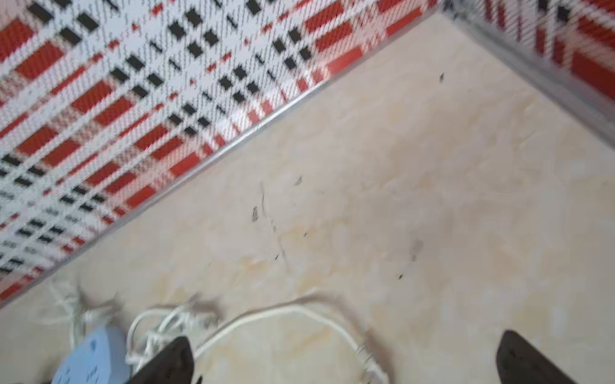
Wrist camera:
[request] Verify: point <228, 327> has smaller depth from the camera than point <122, 241>. True or false?
[reply] true
[request] Is the camera closer to point <293, 344> than to point <364, 59>? True or false?
[reply] true
[request] What's the distance to point <420, 326> from the camera position? A rough figure will do. Spell it out.
[reply] twenty-seven centimetres
[request] Figure out whether point <233, 382> or point <283, 45> is nearer the camera.
[reply] point <233, 382>
